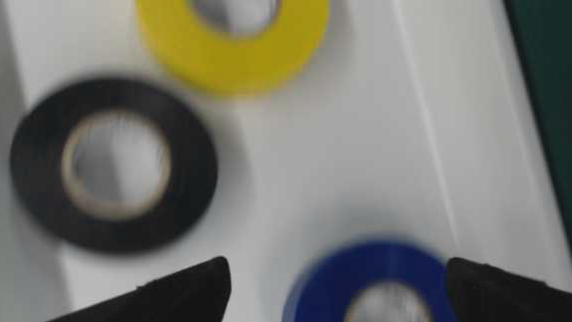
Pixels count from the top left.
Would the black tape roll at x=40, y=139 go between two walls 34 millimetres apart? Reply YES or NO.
NO
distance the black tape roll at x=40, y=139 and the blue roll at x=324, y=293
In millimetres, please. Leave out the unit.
114
